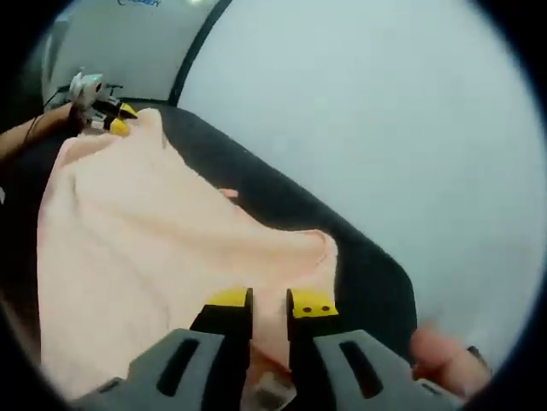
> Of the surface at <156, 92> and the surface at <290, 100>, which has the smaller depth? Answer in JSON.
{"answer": "surface at <290, 100>"}
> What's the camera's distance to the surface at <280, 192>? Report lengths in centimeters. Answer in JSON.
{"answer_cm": 40.8}
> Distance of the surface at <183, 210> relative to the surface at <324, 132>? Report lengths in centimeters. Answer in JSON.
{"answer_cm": 41.4}
